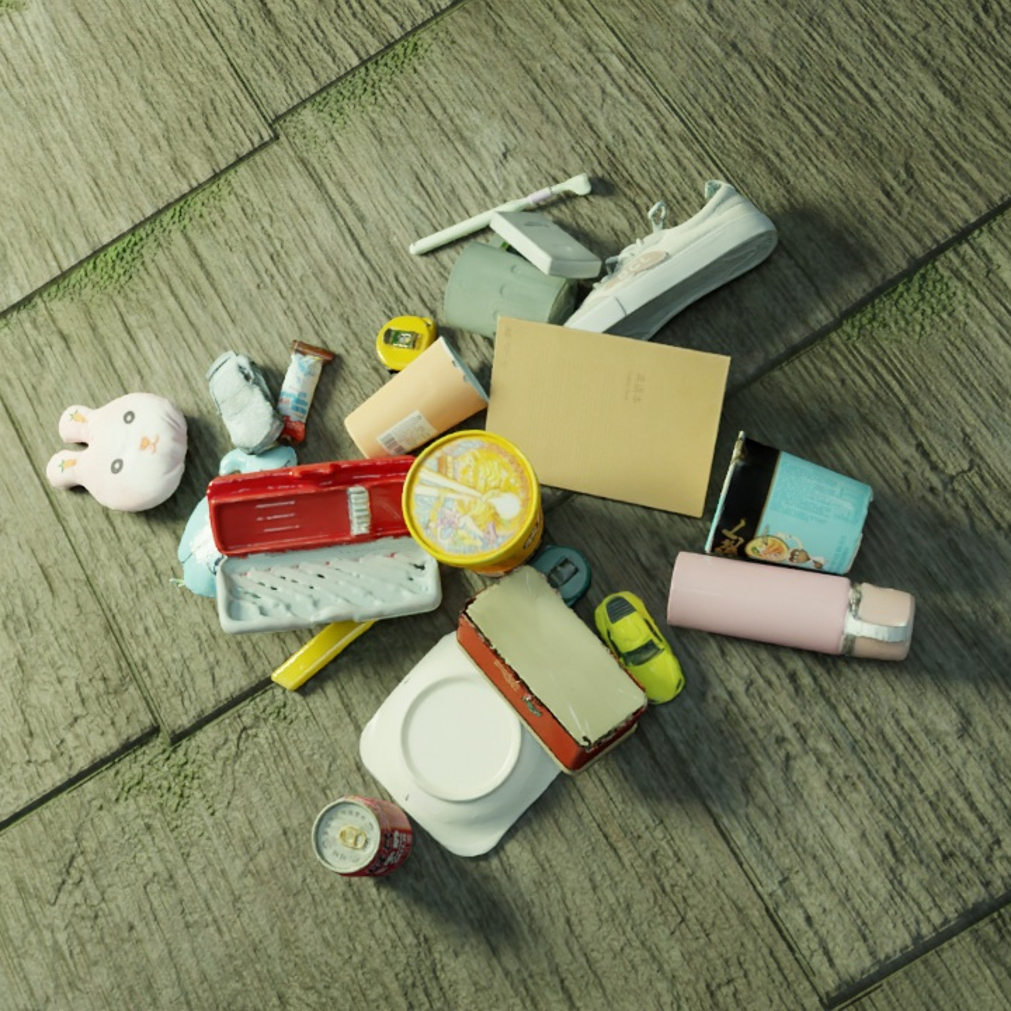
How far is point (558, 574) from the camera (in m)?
1.147
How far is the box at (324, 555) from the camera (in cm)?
117.6
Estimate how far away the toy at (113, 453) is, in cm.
127.9
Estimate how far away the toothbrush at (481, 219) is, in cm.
127.2
